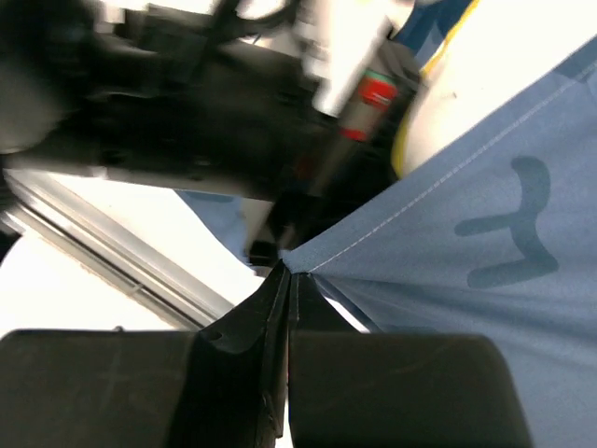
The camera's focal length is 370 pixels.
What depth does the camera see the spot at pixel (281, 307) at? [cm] roughly 9.5 centimetres
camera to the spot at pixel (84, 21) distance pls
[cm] roughly 9.4 centimetres
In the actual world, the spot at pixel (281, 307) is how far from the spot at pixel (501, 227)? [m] roughly 0.138 metres
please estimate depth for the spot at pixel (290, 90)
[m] roughly 0.121 metres
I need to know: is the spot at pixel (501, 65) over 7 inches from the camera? yes
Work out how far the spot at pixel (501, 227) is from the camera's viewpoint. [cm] roughly 18.3 centimetres
